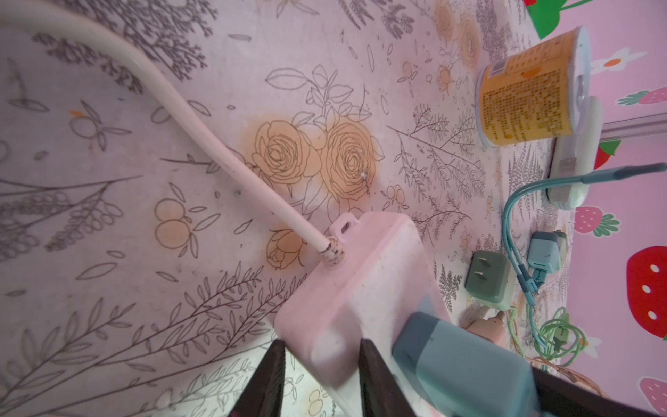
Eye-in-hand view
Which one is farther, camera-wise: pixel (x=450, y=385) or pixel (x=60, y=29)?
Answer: Pixel (x=450, y=385).
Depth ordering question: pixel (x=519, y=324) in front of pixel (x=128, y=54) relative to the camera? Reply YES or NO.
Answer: NO.
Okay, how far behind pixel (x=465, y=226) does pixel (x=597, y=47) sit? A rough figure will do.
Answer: 15 cm.
